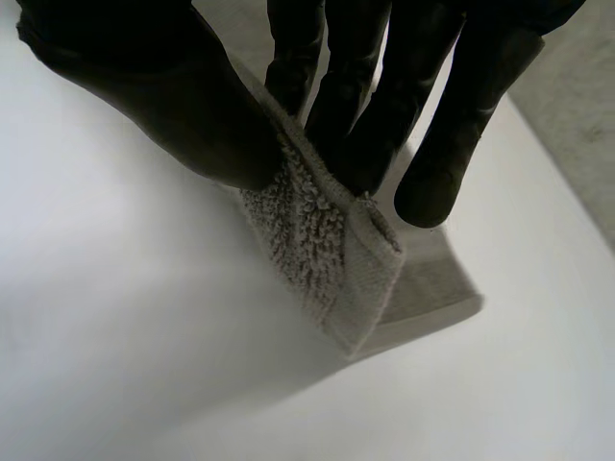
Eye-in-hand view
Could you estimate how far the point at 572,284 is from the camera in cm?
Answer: About 53.5 cm from the camera.
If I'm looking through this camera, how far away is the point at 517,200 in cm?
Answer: 57.3 cm from the camera.
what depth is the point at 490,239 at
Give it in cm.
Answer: That's 49.4 cm.
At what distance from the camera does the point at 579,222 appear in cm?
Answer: Around 62.0 cm.
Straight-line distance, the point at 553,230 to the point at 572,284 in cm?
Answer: I'd say 8.7 cm.
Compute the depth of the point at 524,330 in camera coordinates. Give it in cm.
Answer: It's roughly 43.6 cm from the lens.
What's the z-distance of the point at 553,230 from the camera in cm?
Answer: It's about 57.7 cm away.
